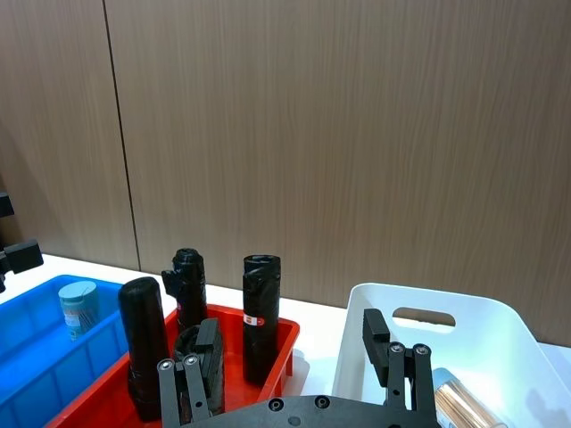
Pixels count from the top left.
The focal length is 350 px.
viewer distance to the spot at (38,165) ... 28.9 in
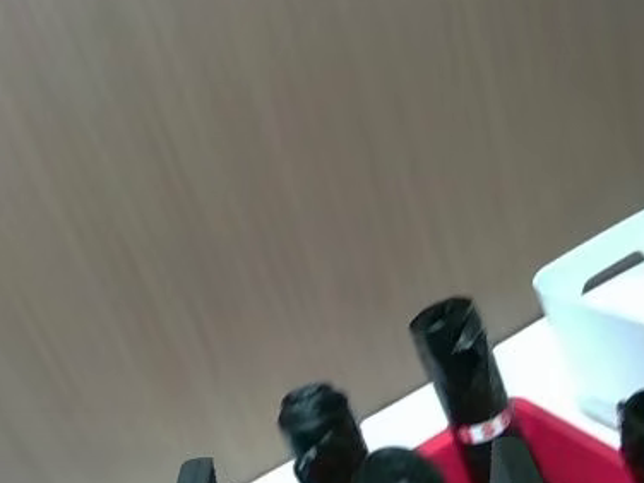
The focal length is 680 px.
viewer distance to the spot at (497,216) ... 25.1 in
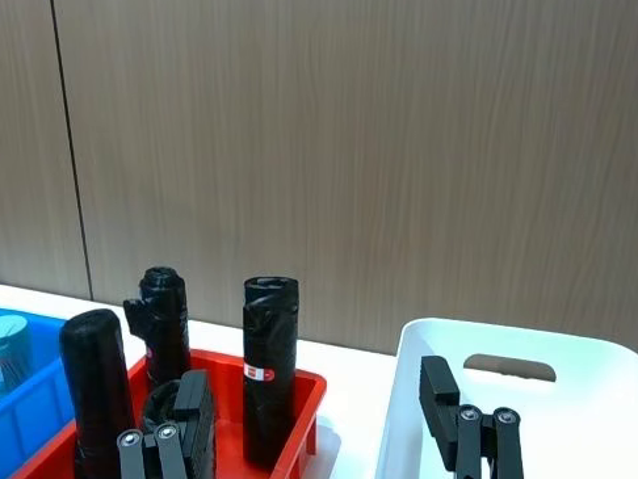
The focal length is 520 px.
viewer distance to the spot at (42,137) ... 26.2 in
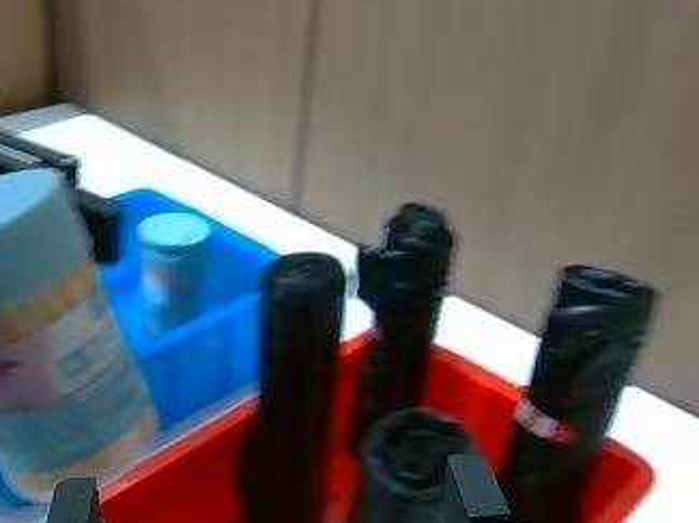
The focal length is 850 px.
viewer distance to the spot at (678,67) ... 21.3 in
